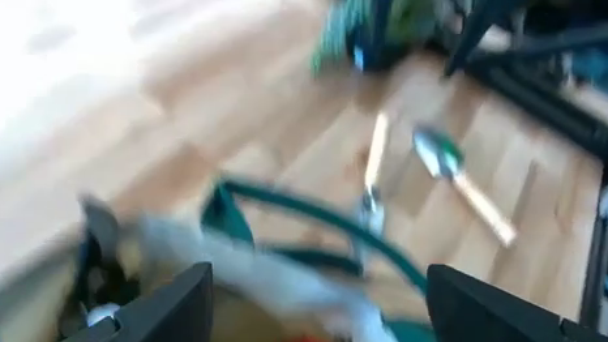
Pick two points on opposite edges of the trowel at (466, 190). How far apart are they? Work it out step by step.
Physical size ≈ 17.2 cm
Opposite edges: (420, 128), (507, 245)
Size in pixels = √((507 − 420)² + (245 − 128)²) = 146 px
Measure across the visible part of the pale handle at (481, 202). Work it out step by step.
Physical size ≈ 9.5 cm
Opposite edges: (457, 174), (513, 241)
Size in pixels = √((513 − 457)² + (241 − 174)²) = 87 px
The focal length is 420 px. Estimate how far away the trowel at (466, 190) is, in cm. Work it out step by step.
Depth = focal length × physical size ÷ size in pixels = 420 × 17.2 ÷ 146 = 49.5 cm
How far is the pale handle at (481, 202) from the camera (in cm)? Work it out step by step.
Depth = focal length × physical size ÷ size in pixels = 420 × 9.5 ÷ 87 = 45.9 cm
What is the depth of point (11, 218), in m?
0.325
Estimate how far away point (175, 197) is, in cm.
37.6
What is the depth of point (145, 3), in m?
0.517
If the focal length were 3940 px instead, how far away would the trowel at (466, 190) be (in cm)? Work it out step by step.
Depth = focal length × physical size ÷ size in pixels = 3940 × 17.2 ÷ 146 = 464.2 cm
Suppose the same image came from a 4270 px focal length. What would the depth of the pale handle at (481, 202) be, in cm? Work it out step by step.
Depth = focal length × physical size ÷ size in pixels = 4270 × 9.5 ÷ 87 = 466.3 cm
